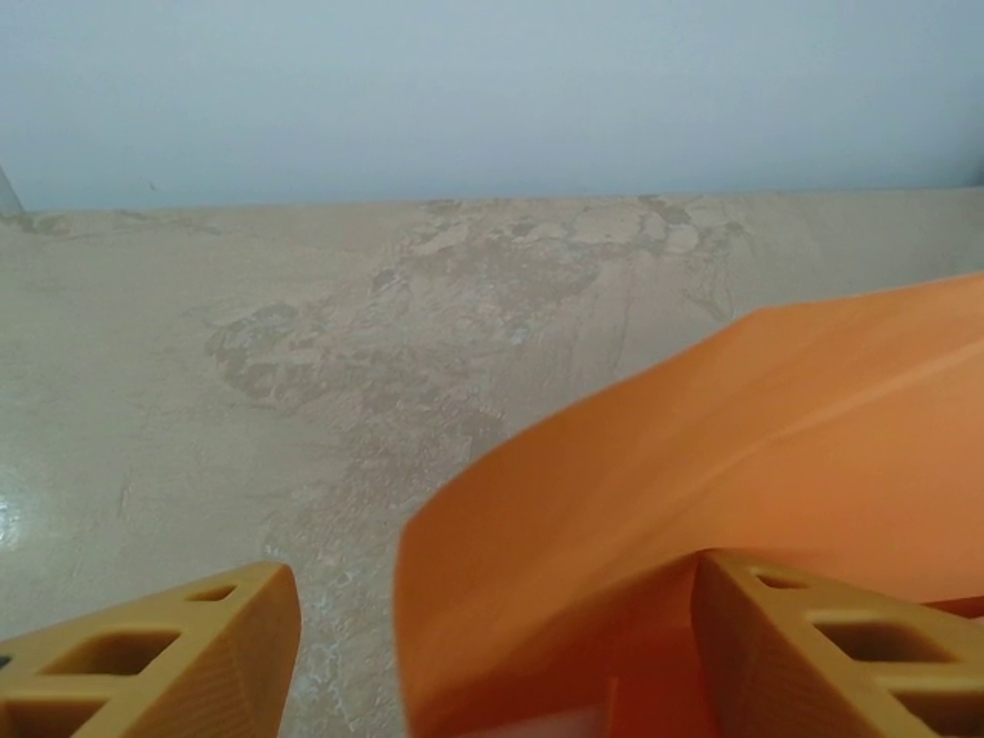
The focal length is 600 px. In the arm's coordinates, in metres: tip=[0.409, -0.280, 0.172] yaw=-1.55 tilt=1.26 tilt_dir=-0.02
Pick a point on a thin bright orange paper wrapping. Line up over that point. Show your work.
Thin bright orange paper wrapping: at (811, 438)
Spot straight below the gripper: (490, 583)
Offset right in the image: about 0.042 m
Offset up in the image: about 0.010 m
Image right, in the arm's axes = (cos(yaw), sin(yaw)) = (cos(-1.55), sin(-1.55)) = (0.021, -1.000)
Image up, in the arm's axes = (-sin(yaw), cos(yaw)) = (1.000, 0.021)
Move = offset right * image right + offset up * image up = 0.042 * (0.021, -1.000) + 0.010 * (1.000, 0.021) = (0.011, -0.042) m
Target = tip + move = (0.409, -0.280) + (0.011, -0.042) = (0.420, -0.322) m
Distance to move = sqrt(0.011^2 + (-0.042)^2) = 0.043 m
Lined up already (within 0.02 m)? 0.043 >= 0.02, so no
